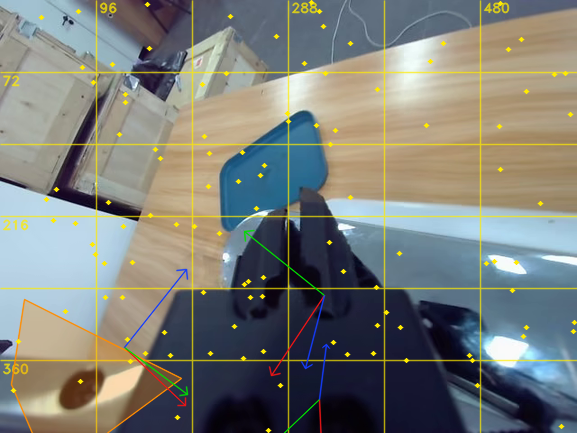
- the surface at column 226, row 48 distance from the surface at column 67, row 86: 0.7 meters.
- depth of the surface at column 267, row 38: 2.0 meters.
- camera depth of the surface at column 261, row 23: 2.1 meters.
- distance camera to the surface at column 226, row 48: 1.3 meters.
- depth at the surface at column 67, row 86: 1.0 meters.
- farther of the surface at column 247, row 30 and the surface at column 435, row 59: The surface at column 247, row 30.
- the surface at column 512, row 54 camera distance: 0.3 meters.
